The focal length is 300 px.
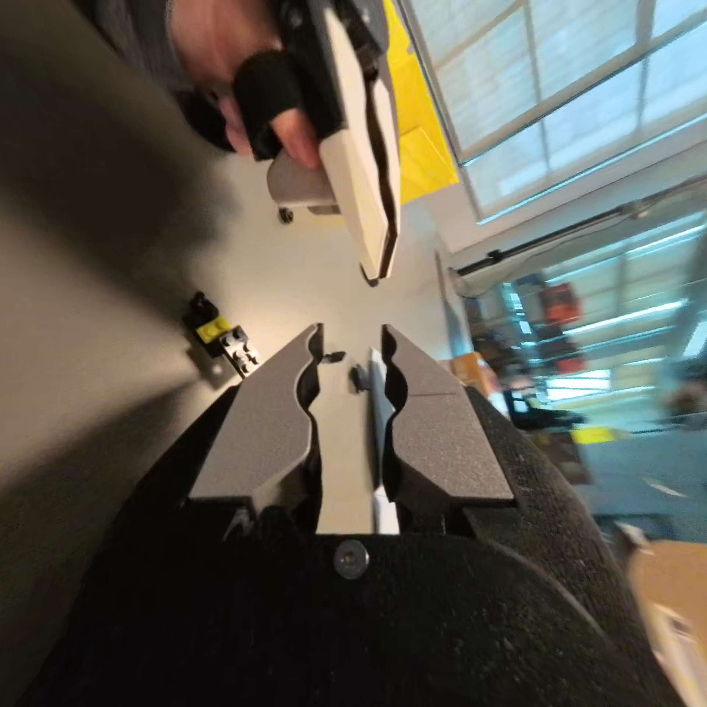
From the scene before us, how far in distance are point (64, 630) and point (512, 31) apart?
328.8 centimetres

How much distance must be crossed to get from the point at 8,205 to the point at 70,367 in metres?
0.059

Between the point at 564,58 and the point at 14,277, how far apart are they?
3.435 m

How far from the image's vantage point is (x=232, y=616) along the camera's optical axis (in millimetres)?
44

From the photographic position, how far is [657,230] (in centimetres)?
333.7

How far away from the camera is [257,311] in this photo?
183mm

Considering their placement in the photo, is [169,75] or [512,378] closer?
[169,75]

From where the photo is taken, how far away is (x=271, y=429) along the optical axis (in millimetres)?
80

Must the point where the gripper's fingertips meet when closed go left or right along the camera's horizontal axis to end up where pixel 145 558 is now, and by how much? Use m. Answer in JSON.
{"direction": "left", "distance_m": 0.038}

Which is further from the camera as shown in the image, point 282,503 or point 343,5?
point 343,5

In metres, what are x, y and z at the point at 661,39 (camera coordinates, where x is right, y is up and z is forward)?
(2.179, 2.221, 2.098)

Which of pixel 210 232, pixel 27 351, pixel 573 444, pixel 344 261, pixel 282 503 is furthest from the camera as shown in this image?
pixel 573 444

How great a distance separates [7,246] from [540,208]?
3.941 m

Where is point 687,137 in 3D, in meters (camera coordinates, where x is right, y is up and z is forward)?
(2.857, 1.843, 2.536)

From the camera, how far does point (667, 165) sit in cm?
263.2

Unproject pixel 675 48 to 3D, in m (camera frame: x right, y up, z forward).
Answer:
(2.315, 2.194, 2.135)

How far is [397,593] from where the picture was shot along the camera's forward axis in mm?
46

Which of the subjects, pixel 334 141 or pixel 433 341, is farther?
pixel 433 341

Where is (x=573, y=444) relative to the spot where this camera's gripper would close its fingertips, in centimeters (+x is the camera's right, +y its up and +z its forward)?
(255.6, -106.6, 328.7)

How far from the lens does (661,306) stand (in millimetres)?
4402

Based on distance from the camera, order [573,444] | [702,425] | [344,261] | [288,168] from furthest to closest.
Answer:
[702,425] > [573,444] > [344,261] > [288,168]

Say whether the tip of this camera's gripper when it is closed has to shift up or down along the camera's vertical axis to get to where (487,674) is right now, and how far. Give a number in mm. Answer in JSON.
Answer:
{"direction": "down", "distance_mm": 56}

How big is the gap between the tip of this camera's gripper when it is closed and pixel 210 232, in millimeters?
100

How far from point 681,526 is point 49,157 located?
638.7 centimetres

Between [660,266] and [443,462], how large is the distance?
5.503m

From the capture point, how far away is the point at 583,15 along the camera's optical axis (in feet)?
6.590

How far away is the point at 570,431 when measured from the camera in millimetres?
3502
